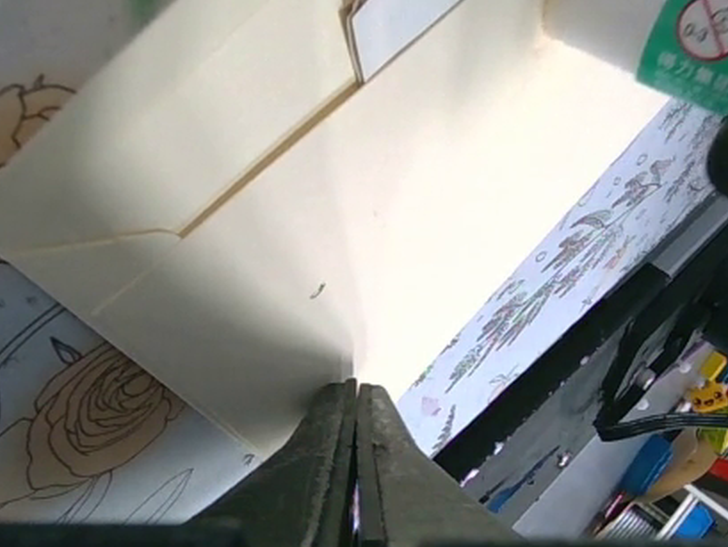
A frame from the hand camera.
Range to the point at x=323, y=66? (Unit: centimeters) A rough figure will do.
~10 centimeters
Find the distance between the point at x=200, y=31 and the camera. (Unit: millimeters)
~79 millimeters
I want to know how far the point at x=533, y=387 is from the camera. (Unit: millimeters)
~290 millimeters
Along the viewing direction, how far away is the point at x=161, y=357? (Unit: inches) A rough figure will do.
~4 inches
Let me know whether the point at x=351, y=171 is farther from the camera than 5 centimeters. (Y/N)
Y
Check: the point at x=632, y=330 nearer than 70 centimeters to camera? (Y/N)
Y
